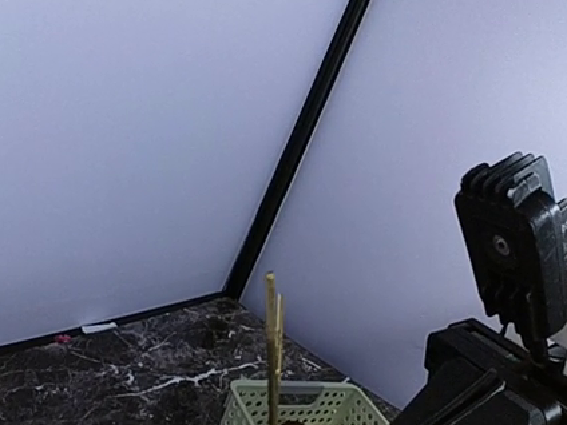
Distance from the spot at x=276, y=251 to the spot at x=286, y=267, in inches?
approx. 1.6 inches
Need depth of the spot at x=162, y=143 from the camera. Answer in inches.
approx. 24.6 inches
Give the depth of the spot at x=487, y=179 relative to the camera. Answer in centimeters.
approx. 12.7 centimeters
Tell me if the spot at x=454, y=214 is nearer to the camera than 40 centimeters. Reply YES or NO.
NO
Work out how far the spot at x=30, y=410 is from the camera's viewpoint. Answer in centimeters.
approx. 41.5 centimeters
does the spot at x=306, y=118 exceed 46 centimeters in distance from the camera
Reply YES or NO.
YES
